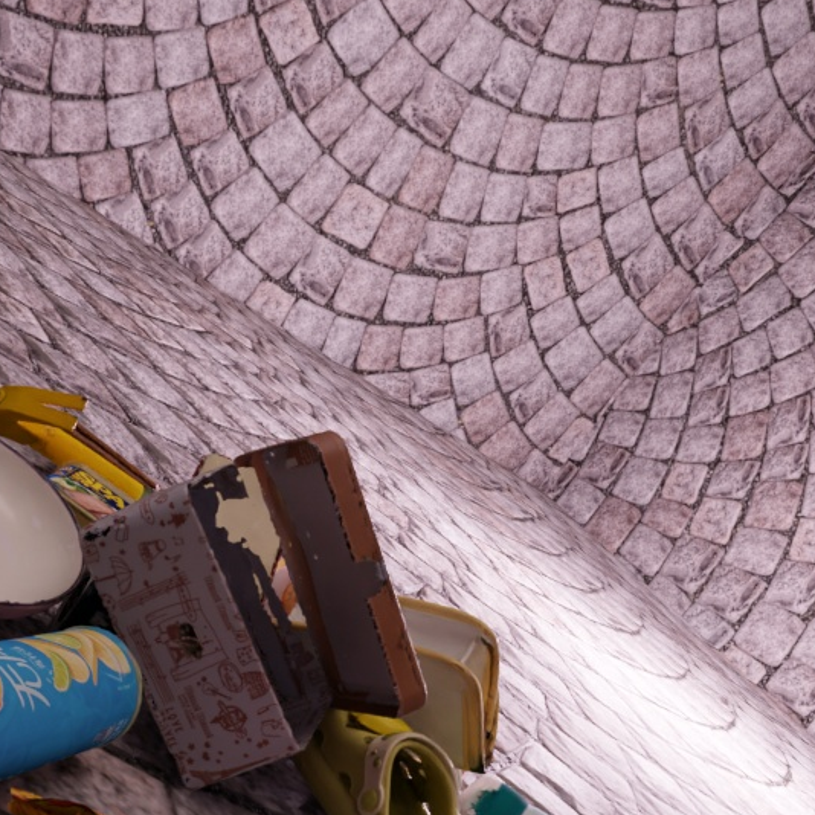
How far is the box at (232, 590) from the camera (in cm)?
86.5
